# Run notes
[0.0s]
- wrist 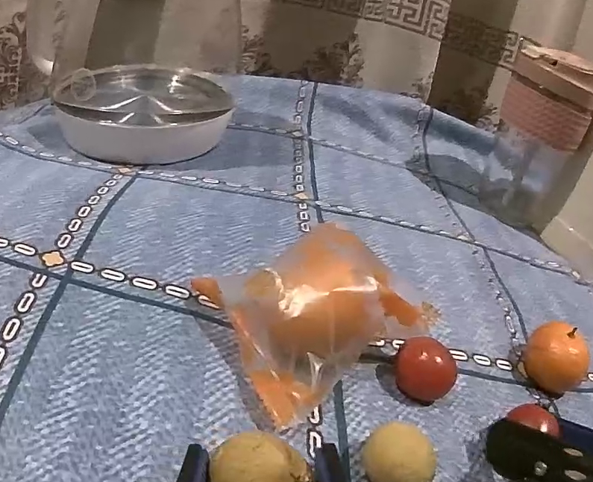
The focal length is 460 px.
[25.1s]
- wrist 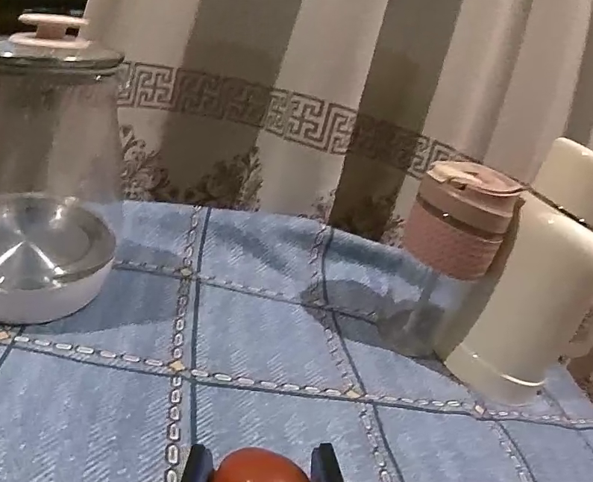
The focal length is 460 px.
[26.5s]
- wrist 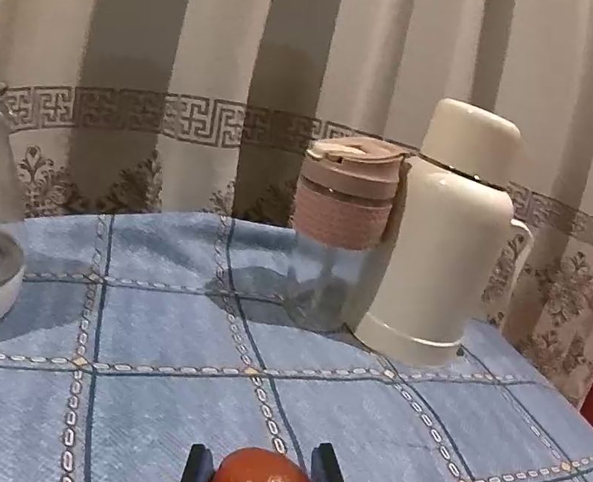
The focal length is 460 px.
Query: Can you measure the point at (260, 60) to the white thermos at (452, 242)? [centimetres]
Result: approximately 32.0 cm
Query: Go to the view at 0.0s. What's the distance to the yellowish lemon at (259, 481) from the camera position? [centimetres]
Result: approximately 10.0 cm
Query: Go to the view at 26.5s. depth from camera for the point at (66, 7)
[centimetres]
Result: approximately 41.4 cm
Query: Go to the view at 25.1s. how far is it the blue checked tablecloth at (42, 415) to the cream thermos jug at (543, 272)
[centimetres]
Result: approximately 39.1 cm
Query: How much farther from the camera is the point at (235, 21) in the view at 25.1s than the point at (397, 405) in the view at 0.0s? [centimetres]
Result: 28.1 cm
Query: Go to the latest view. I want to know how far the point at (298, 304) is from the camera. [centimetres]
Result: approximately 46.6 cm
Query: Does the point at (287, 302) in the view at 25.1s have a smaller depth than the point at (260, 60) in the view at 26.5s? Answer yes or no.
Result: yes
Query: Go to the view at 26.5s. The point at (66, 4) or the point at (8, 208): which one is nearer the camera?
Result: the point at (8, 208)
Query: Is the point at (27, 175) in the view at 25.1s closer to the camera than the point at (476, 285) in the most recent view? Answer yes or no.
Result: yes
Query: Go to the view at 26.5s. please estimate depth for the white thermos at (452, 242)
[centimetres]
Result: approximately 39.1 cm
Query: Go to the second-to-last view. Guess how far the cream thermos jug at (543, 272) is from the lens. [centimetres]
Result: approximately 35.8 cm
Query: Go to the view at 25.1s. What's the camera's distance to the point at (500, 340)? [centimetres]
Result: approximately 38.5 cm
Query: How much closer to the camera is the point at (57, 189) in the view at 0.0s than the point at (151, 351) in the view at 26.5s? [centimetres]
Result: 7.3 cm
